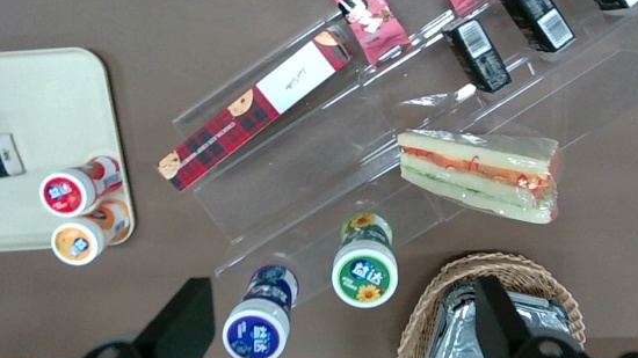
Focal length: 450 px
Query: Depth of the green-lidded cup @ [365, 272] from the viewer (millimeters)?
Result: The depth is 366 mm.
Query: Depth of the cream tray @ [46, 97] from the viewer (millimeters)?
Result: The depth is 572 mm.
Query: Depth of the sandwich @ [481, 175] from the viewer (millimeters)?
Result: The depth is 359 mm.
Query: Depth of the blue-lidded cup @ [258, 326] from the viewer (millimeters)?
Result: The depth is 376 mm.
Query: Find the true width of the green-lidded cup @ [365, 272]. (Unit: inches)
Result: 2.0 in
